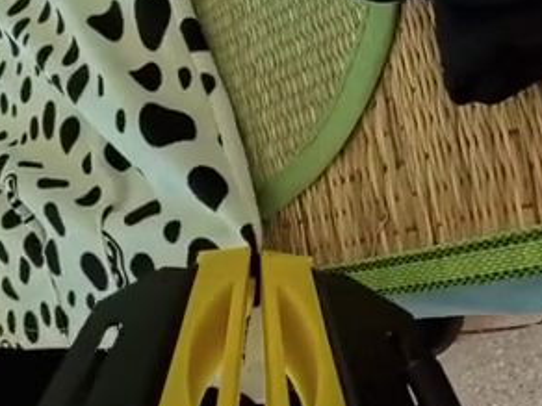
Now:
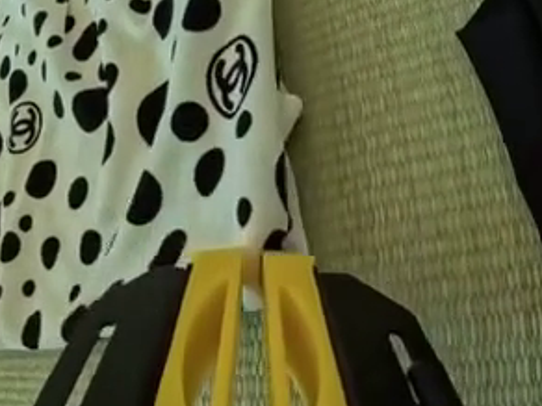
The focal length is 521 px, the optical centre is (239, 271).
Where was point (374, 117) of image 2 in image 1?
out of view
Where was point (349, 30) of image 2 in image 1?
out of view
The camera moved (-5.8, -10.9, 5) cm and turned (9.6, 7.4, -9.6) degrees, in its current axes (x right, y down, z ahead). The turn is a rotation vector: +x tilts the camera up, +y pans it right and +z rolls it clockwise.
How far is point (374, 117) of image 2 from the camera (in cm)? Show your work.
Match in image 1: out of view, so can't triangulate
Depth ≈ 18.0 cm
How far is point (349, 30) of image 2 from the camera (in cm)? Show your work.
Match in image 1: out of view, so can't triangulate
Depth ≈ 19.0 cm
